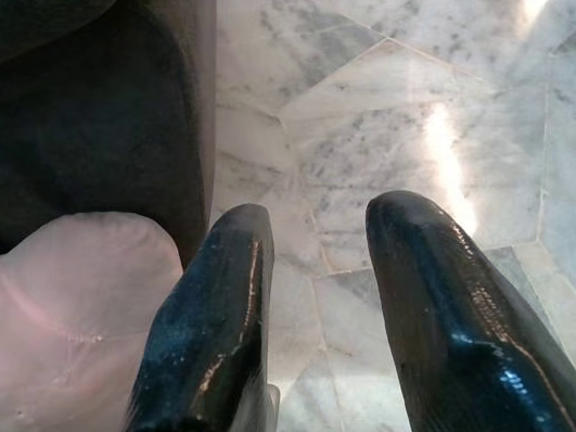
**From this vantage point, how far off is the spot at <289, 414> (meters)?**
0.569 meters

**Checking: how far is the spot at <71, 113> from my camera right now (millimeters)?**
269 millimeters

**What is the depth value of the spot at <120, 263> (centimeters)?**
34.9 centimeters

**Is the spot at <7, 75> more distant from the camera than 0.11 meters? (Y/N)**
Y

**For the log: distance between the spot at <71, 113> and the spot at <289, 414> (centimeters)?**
46.4 centimeters

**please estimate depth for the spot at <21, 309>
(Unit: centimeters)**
33.4 centimeters

